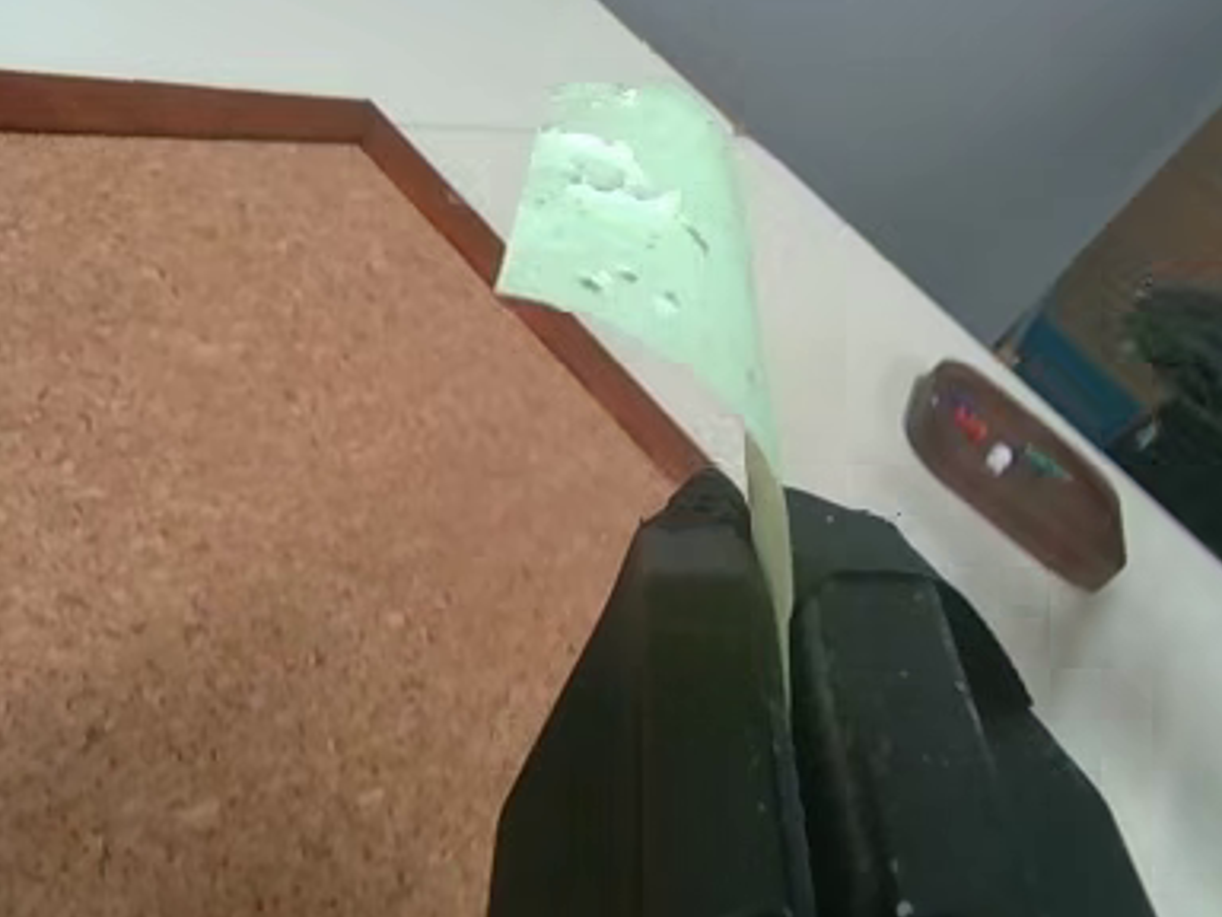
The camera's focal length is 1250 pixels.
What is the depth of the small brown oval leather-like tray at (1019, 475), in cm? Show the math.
Physical size ≈ 9.6 cm
Opposite edges: (915, 388), (1125, 563)
Size in pixels = sqrt((1125 - 915)^2 + (563 - 388)^2) = 273 px
Distance from the camera = focal length * physical size / size in pixels = 1250 * 9.6 / 273 = 44.0 cm
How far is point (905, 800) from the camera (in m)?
0.060
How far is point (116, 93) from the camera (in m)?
0.269
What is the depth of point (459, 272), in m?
0.307
